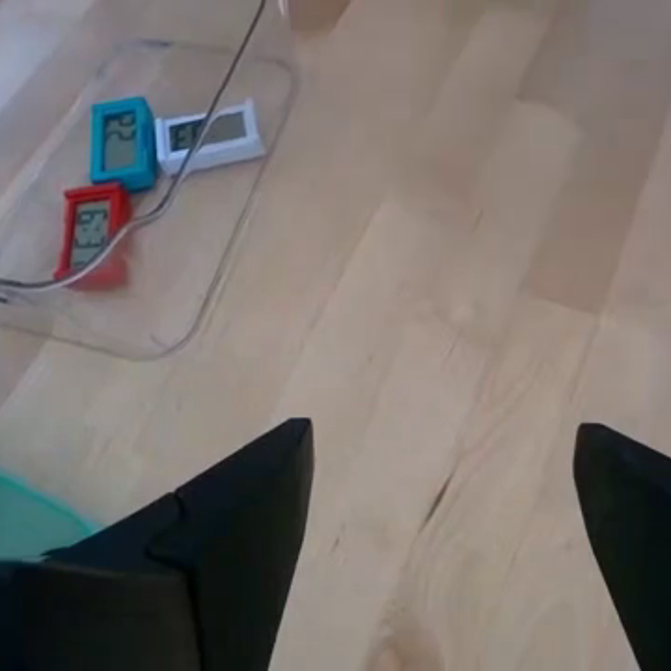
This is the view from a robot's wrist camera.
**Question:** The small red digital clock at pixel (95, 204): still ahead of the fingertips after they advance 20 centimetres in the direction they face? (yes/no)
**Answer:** Yes.

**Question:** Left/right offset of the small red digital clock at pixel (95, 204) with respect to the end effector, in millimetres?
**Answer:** Left 185 millimetres.

